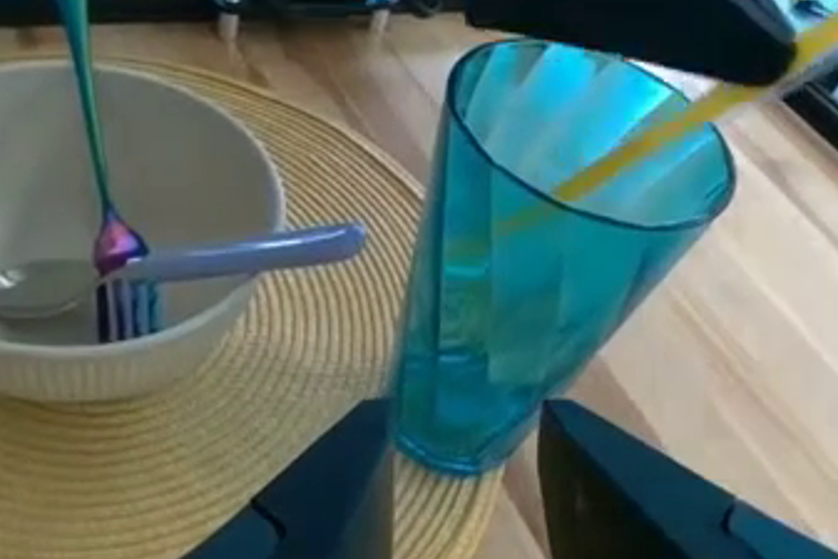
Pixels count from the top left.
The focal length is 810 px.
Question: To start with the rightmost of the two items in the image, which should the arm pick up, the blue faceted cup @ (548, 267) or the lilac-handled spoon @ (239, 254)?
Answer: the blue faceted cup

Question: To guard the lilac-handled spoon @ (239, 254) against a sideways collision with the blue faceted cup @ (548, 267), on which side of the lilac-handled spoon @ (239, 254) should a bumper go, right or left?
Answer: right

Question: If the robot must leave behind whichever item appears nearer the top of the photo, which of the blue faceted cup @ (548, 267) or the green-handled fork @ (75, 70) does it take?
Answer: the blue faceted cup

